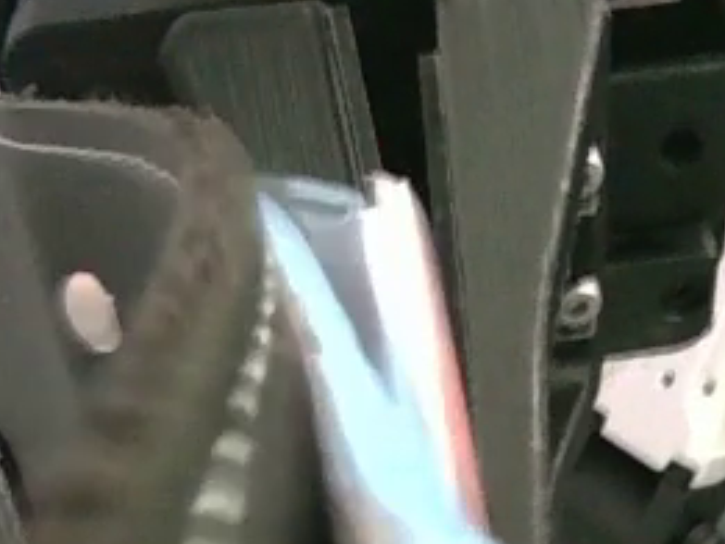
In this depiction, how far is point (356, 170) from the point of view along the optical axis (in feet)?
0.439

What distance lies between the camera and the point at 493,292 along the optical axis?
121 mm

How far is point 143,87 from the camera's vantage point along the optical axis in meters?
0.147

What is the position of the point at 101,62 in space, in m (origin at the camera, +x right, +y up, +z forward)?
(-0.030, 0.024, 0.145)

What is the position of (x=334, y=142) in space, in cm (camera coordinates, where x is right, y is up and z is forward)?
(-0.3, 1.4, 13.4)

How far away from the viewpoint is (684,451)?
508mm

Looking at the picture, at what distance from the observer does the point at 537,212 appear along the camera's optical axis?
0.125 m

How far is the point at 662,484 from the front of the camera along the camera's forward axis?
51.6 cm

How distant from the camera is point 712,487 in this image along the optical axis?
52.0 cm

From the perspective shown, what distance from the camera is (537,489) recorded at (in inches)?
4.44

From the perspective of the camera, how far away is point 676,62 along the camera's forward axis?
164mm
